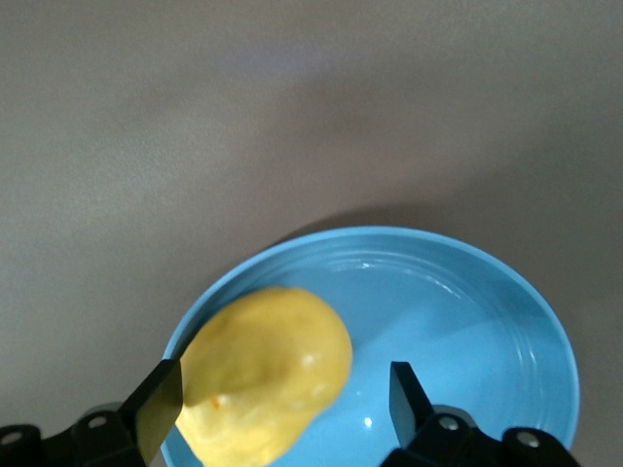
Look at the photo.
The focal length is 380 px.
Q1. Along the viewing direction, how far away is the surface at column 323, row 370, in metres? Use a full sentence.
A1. The z-distance from the camera to the surface at column 323, row 370 is 0.143 m.

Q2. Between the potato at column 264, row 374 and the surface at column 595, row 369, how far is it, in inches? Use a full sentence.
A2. The distance from the surface at column 595, row 369 to the potato at column 264, row 374 is 6.9 in.

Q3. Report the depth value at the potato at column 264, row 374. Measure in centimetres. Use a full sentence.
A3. From the viewpoint of this photo, the potato at column 264, row 374 is 14.1 cm away.

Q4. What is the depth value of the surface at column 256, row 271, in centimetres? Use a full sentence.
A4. The distance from the camera to the surface at column 256, row 271 is 16.9 cm.

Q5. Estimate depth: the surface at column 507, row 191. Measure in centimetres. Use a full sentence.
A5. Along the camera's viewing axis, the surface at column 507, row 191 is 17.1 cm out.

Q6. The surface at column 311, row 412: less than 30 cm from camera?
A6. yes

